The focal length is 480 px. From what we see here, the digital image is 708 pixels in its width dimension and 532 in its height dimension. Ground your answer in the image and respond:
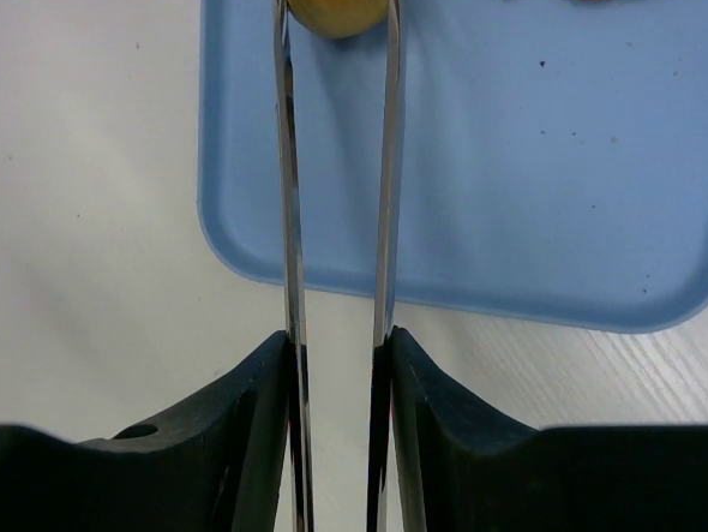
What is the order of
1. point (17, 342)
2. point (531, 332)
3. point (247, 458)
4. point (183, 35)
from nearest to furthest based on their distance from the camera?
1. point (247, 458)
2. point (531, 332)
3. point (183, 35)
4. point (17, 342)

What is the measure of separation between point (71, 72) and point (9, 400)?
0.205 metres

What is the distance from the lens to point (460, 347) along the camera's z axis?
0.213m

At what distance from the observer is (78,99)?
0.809 ft

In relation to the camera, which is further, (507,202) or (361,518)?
(361,518)

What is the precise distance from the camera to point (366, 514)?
9.43 inches

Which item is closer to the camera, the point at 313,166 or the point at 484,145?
the point at 484,145

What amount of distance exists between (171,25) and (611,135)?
20.1cm

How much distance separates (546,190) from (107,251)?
0.223m

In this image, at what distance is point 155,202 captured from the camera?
0.244 metres

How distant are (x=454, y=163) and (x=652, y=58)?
8.0cm

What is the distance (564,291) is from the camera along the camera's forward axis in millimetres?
195

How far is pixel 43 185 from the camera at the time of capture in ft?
0.859

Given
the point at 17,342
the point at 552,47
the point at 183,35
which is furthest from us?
the point at 17,342

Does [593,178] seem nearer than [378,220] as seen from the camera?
Yes

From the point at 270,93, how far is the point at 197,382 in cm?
15.4

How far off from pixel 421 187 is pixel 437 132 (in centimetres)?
2.4

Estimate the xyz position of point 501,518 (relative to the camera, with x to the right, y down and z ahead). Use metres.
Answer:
(0.009, 0.016, 0.030)

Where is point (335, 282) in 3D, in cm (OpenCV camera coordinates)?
(-0.9, 0.8, 22.2)

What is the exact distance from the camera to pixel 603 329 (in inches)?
7.46

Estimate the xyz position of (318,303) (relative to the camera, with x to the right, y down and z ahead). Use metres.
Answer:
(-0.017, 0.018, 0.228)

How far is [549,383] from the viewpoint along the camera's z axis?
204 millimetres

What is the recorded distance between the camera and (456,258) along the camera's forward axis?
20.5cm
